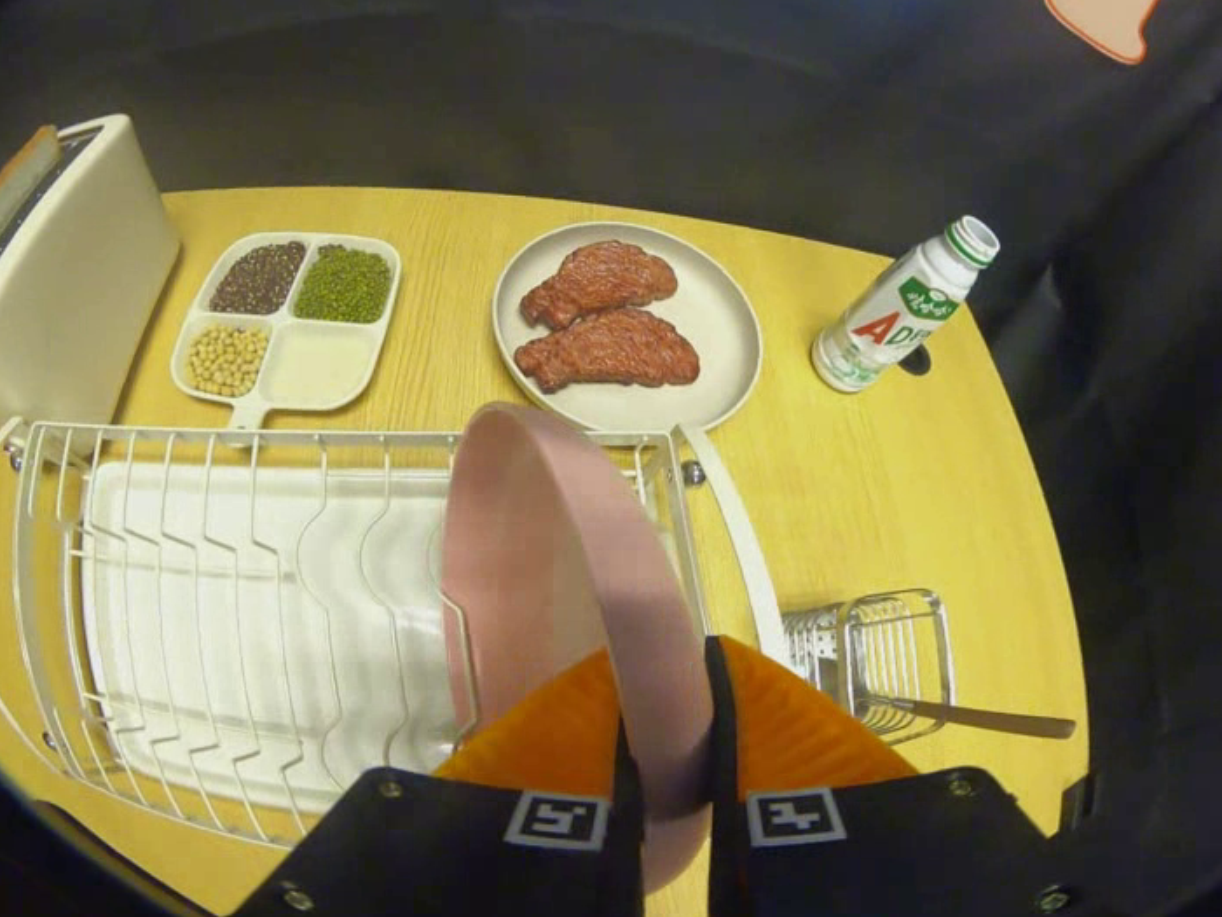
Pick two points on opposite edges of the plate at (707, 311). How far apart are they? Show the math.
Actual span ≈ 20.1 cm
Opposite edges: (494, 326), (758, 326)
Apparent span = 758 − 494 = 264 px
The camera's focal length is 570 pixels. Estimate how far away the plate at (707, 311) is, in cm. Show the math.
Depth = focal length × actual span ÷ apparent span = 570 × 20.1 ÷ 264 = 43.4 cm
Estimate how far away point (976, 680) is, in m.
0.370
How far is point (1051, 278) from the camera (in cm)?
71.9
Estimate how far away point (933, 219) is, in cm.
58.5
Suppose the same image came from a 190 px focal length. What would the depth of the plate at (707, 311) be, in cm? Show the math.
Depth = focal length × actual span ÷ apparent span = 190 × 20.1 ÷ 264 = 14.5 cm
